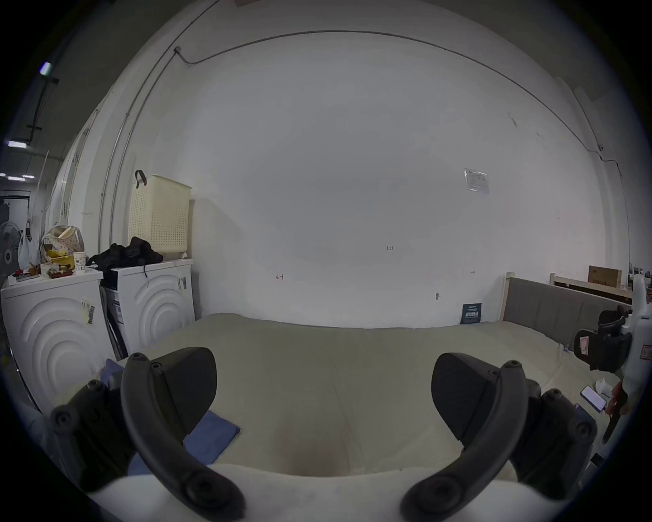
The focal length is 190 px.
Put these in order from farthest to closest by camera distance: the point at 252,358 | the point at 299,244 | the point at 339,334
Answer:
the point at 299,244, the point at 339,334, the point at 252,358

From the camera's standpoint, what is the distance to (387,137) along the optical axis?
1.046m

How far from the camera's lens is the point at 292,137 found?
3.616 feet

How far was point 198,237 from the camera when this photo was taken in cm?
119.8

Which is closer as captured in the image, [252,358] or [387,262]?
[252,358]

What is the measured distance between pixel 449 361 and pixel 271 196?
4.009 ft

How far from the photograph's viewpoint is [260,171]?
1.132m

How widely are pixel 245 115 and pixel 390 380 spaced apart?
185.2cm

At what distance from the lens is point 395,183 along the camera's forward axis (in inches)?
41.87

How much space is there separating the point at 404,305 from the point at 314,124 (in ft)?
4.310

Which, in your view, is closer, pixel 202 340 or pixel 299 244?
pixel 202 340

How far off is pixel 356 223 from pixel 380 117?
77.7 cm

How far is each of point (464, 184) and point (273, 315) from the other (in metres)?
1.544

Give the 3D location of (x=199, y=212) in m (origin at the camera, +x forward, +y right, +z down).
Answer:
(1.188, -0.930, -0.360)

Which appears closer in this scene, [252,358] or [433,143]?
[252,358]

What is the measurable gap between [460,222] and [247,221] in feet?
4.531

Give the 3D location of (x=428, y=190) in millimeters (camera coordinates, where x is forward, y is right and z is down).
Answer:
(1047, 637, -448)

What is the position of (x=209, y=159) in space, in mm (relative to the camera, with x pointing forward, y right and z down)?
(1163, -899, -784)

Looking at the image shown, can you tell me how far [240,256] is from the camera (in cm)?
117.3

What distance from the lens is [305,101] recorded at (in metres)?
1.079

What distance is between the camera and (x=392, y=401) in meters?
0.457

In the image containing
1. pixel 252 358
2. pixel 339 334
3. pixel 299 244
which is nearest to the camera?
pixel 252 358

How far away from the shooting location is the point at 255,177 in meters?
1.137
